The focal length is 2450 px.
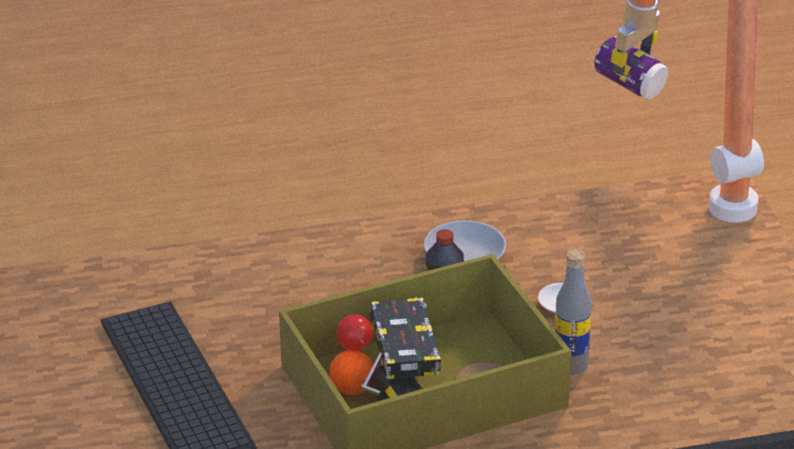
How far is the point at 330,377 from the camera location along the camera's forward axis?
4104 millimetres

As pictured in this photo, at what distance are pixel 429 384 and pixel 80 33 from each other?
2.752 meters

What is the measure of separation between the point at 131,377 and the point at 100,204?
1.838 meters

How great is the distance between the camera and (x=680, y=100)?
632.6 centimetres

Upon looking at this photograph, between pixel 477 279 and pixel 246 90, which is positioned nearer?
pixel 477 279

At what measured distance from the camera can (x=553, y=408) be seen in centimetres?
409.1

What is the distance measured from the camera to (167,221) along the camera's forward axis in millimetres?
5896

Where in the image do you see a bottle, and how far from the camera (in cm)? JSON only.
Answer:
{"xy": [575, 312], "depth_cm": 409.9}

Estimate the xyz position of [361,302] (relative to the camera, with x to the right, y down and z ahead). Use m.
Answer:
(-0.060, 0.134, 4.185)

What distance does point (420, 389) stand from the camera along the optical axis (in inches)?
155.71

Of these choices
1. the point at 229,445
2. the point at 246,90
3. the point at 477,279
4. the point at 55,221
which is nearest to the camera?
the point at 229,445

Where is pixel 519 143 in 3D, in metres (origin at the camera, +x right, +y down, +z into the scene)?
(0.308, -0.204, 6.165)

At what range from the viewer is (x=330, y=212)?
592.1 cm

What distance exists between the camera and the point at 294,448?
4022 mm

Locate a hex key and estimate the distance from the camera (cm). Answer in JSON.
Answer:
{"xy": [370, 376], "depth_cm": 402.0}

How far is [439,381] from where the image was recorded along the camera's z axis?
4.158 m

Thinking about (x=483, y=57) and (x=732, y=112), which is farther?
(x=483, y=57)

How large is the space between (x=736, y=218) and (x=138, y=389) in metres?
1.173

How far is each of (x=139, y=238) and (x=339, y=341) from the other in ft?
5.979
